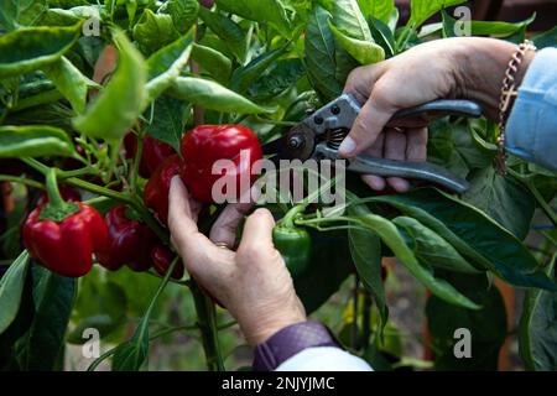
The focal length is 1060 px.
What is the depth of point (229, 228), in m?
1.00
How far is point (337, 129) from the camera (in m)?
1.00
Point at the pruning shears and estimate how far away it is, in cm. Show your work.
Location: (339, 124)
Endpoints: (263, 146), (478, 116)
Span in the image = sqrt((478 - 263)^2 + (146 - 116)^2) = 217 px
True span: about 20.6 cm
Distance = focal length * true span / span in the image = 1060 * 20.6 / 217 = 100.6 cm
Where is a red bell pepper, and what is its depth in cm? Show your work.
Location: (64, 234)
Endpoints: (47, 176), (86, 272)
Span in the image = sqrt((86 - 47)^2 + (272 - 176)^2) = 104 px
True span: about 9.1 cm
Distance = focal length * true span / span in the image = 1060 * 9.1 / 104 = 92.8 cm
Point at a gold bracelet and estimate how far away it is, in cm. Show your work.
Location: (509, 100)
Endpoints: (498, 172), (525, 40)
Span in the image = sqrt((525 - 498)^2 + (172 - 40)^2) = 135 px
True span: about 12.6 cm
Distance = focal length * true span / span in the image = 1060 * 12.6 / 135 = 98.9 cm
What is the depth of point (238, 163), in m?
0.97
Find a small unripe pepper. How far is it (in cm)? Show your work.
Location: (292, 244)
Endpoints: (286, 214), (301, 274)
Span in the image = sqrt((301 - 286)^2 + (274 - 214)^2) = 62 px
True span: about 5.4 cm
Distance = focal length * true span / span in the image = 1060 * 5.4 / 62 = 92.3 cm
